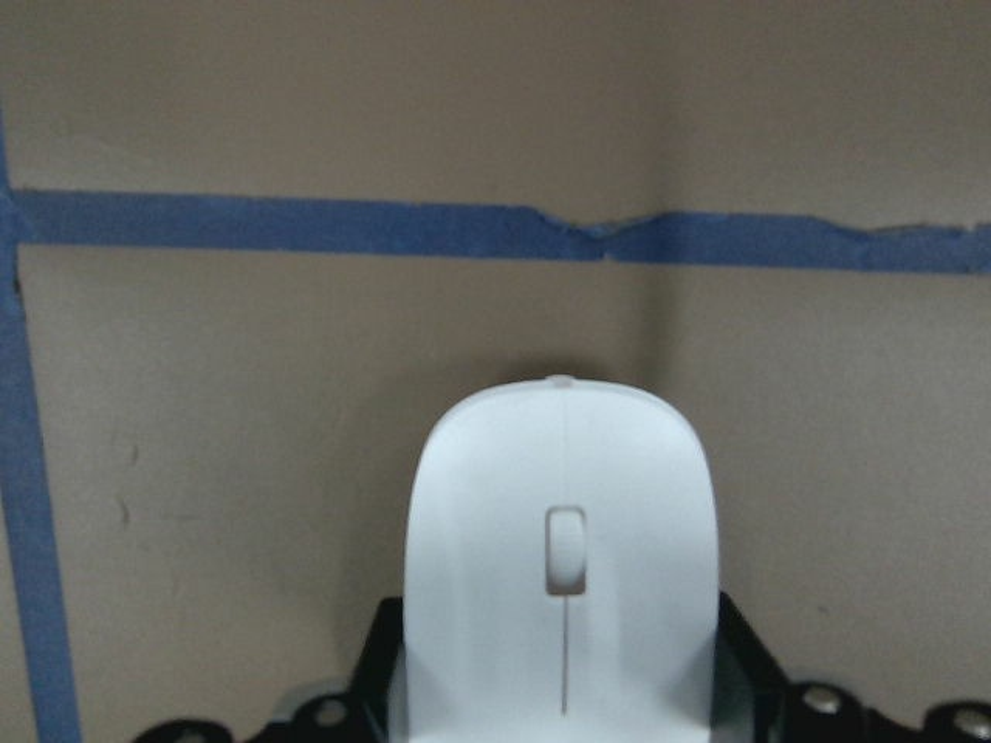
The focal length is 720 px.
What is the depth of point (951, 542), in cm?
15.6
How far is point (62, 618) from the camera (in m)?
0.16
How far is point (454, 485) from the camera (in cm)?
13.2
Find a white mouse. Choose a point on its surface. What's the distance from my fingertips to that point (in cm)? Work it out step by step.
Where the fingertips would meet: at (553, 635), depth ≈ 16.0 cm
White mouse: at (562, 599), depth ≈ 13.3 cm
Ahead = object depth - fingertip depth = 13.3 - 16.0 = -2.7 cm
Right of the fingertips ≈ 0.0 cm
Down from the fingertips ≈ -1.7 cm
Total distance = √(ahead² + right² + down²) = √((-2.7)² + 0.0² + (-1.7)²) = 3.2 cm
